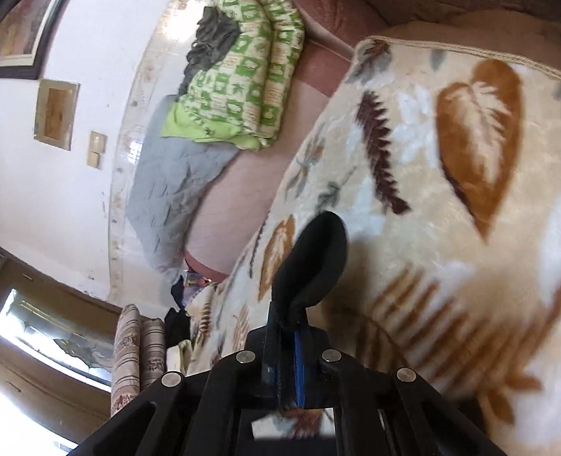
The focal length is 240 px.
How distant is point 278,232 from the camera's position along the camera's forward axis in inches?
18.03

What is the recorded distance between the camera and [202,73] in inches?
16.73

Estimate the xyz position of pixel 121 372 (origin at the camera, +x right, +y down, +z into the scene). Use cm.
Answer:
(-58.2, 50.8, 60.8)

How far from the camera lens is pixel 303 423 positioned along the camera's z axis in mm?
191

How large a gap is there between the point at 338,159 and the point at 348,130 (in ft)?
0.178

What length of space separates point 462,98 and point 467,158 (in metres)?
0.071

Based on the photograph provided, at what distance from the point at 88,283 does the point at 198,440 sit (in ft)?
5.813

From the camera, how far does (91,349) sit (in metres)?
0.976

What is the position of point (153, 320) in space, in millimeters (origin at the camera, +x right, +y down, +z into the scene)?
(-561, 396, 890)

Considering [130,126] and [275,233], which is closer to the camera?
[275,233]

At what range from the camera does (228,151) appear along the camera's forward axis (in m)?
0.544

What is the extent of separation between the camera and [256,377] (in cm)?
7.2

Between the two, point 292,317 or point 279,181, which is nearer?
point 292,317

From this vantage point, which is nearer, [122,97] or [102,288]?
[122,97]

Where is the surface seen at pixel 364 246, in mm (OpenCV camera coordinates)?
(81, 17, 221)

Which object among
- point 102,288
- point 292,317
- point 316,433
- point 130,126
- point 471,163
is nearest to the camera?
point 292,317

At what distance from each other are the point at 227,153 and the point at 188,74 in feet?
0.799

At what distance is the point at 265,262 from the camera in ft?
1.508

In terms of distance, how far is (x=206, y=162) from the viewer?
0.561 m

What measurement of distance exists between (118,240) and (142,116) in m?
0.676

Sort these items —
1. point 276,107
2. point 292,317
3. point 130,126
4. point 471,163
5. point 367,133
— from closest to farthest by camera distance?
point 292,317
point 471,163
point 367,133
point 276,107
point 130,126

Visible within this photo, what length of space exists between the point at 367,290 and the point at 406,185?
0.340 feet

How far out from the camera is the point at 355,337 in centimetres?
18.4
